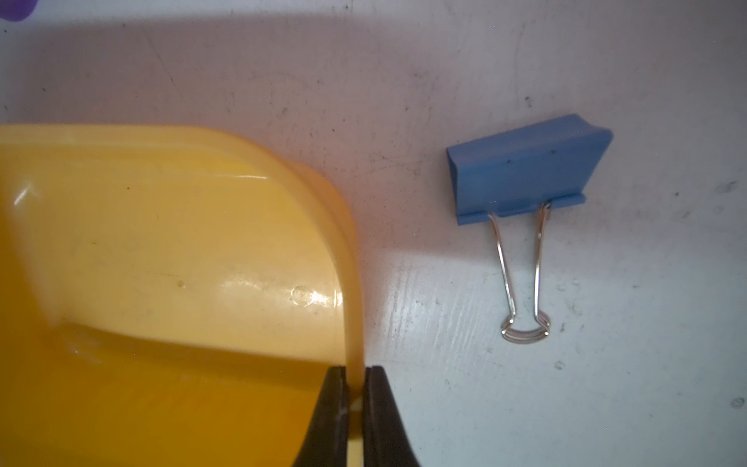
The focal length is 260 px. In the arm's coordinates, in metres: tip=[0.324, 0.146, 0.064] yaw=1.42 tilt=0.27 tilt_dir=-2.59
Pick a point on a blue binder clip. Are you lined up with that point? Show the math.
Blue binder clip: at (525, 170)
Going straight down, the gripper lands at: (383, 305)
Offset right in the image: about 0.055 m
Offset up in the image: about 0.070 m
Image right, in the arm's axes = (cos(yaw), sin(yaw)) = (cos(1.42), sin(1.42)) = (0.150, 0.989)
Image up, in the arm's axes = (-sin(yaw), cos(yaw)) = (-0.989, 0.150)
Move = offset right * image right + offset up * image up = 0.055 * (0.150, 0.989) + 0.070 * (-0.989, 0.150) = (-0.061, 0.065) m
New position = tip + move = (0.324, 0.146) + (-0.061, 0.065) = (0.263, 0.211) m
Length of the move = sqrt((-0.061)^2 + 0.065^2) = 0.089 m
Lined up (within 0.02 m)? 0.089 >= 0.02, so no
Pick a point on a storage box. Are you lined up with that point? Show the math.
Storage box: at (161, 243)
Going straight down, the gripper lands at: (383, 305)
Offset right in the image: about -0.134 m
Offset up in the image: about 0.028 m
Image right, in the arm's axes = (cos(yaw), sin(yaw)) = (cos(1.42), sin(1.42)) = (0.150, 0.989)
Image up, in the arm's axes = (-sin(yaw), cos(yaw)) = (-0.989, 0.150)
Move = offset right * image right + offset up * image up = -0.134 * (0.150, 0.989) + 0.028 * (-0.989, 0.150) = (-0.048, -0.128) m
New position = tip + move = (0.324, 0.146) + (-0.048, -0.128) = (0.276, 0.018) m
Length of the move = sqrt((-0.048)^2 + (-0.128)^2) = 0.137 m
Lined up (within 0.02 m)? 0.137 >= 0.02, so no
